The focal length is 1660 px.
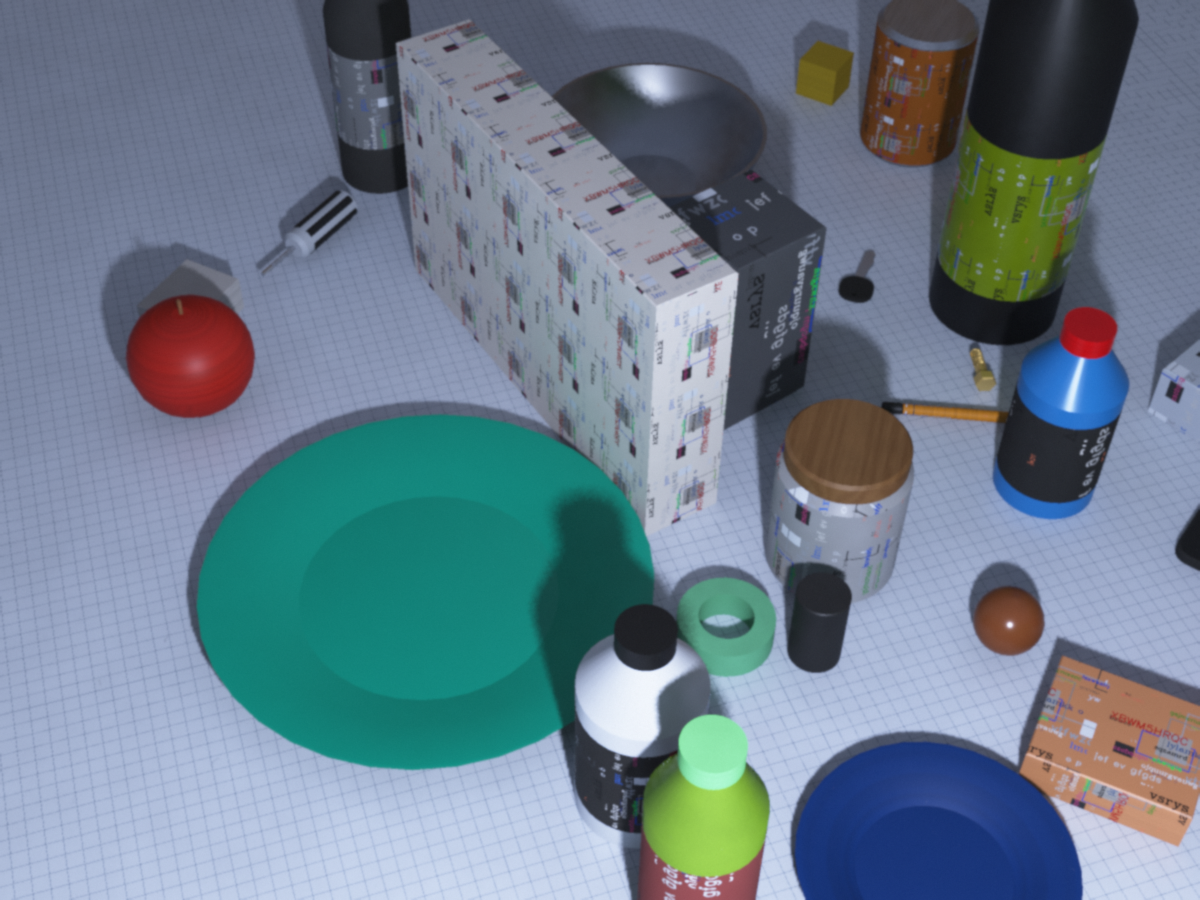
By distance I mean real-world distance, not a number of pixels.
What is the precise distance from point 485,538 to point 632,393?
0.136 metres

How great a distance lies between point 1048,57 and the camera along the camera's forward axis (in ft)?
3.179

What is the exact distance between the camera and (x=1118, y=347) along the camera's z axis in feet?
3.710

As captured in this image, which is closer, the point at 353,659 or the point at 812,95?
the point at 353,659

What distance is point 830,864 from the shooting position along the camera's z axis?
0.844 meters

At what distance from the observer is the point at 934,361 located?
111.9 centimetres

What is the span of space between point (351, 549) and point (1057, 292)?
1.639 feet

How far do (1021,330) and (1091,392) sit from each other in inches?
6.93

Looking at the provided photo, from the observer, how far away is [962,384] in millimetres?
1104

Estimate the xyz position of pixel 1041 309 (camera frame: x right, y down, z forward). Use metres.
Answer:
(0.296, -0.094, 1.115)

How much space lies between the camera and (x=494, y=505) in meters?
1.018

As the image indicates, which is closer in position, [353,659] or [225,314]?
[353,659]

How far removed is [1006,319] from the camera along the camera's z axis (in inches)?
43.83

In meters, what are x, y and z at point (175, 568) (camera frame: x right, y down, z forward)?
(-0.252, 0.070, 0.986)

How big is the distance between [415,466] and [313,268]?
0.219m

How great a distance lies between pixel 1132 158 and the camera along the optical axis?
127.9 centimetres

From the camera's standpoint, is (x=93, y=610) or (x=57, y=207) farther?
(x=57, y=207)
